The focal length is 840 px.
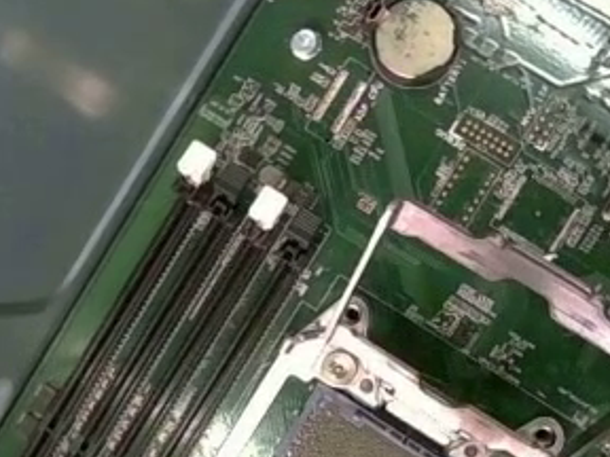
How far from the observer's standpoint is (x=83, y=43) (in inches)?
6.18

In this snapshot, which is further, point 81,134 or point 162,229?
point 162,229

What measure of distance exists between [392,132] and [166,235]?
0.063 meters

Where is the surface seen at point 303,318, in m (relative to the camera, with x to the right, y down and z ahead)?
(0.000, 0.023, 0.211)

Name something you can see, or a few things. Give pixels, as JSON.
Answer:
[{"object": "cpu cover", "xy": [519, 259]}]

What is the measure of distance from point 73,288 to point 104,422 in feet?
0.117

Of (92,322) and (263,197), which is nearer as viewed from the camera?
(263,197)

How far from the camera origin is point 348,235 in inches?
8.33

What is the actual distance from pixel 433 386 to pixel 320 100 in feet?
0.252

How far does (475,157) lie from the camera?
209mm

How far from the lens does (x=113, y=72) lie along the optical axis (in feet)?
0.572

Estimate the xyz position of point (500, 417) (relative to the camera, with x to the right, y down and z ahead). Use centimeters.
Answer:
(4.8, 4.7, 20.4)

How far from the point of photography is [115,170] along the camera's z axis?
0.204m

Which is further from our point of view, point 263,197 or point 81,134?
point 263,197

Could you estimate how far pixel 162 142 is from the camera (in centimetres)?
21.8

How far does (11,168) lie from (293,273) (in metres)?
0.078

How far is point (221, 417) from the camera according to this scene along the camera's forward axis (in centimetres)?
21.2

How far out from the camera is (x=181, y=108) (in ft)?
0.710
